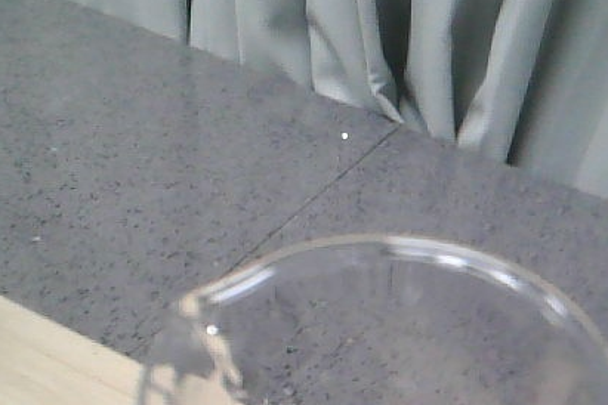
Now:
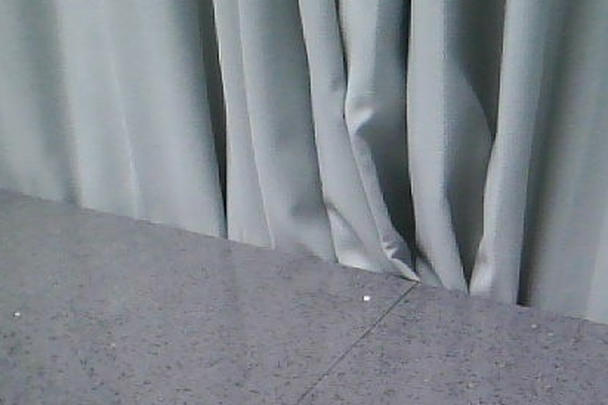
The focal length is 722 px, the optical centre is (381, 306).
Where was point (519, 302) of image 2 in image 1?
[509, 160]
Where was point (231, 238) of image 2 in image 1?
[193, 44]
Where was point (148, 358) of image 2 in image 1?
[95, 170]
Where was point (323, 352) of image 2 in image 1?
[294, 189]
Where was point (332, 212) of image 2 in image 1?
[314, 29]
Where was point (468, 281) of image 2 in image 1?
[457, 131]
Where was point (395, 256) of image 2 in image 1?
[381, 92]
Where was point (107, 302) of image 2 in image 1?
[47, 99]
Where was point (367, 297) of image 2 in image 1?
[345, 135]
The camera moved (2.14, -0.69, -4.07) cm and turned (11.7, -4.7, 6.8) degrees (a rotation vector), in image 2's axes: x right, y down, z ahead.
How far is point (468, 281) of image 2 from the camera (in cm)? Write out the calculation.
Same point in image 1: (457, 131)
Lens distortion: small
With the camera's turn undone = (457, 131) rotated by (-11.7, 4.7, -6.8) degrees = (502, 269)
Shift in x = 502 - 468 = 34 px
Pixels from centre = 502 - 381 = 121 px
Depth = (focal length * move right - pixels from centre * move ahead) / shift = (722 * 2.14 - 121 * (-4.07)) / 34 = (1545.08 - (-492.47)) / 34 = 2037.55 / 34 = 59.9 cm
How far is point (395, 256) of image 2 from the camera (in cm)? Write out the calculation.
Same point in image 1: (381, 92)
Lens distortion: small
With the camera's turn undone = (381, 92) rotated by (-11.7, 4.7, -6.8) degrees = (423, 243)
Shift in x = 423 - 395 = 28 px
Pixels from centre = 423 - 381 = 42 px
Depth = (focal length * move right - pixels from centre * move ahead) / shift = (722 * 2.14 - 42 * (-4.07)) / 28 = (1545.08 - (-170.94)) / 28 = 1716.02 / 28 = 61.3 cm
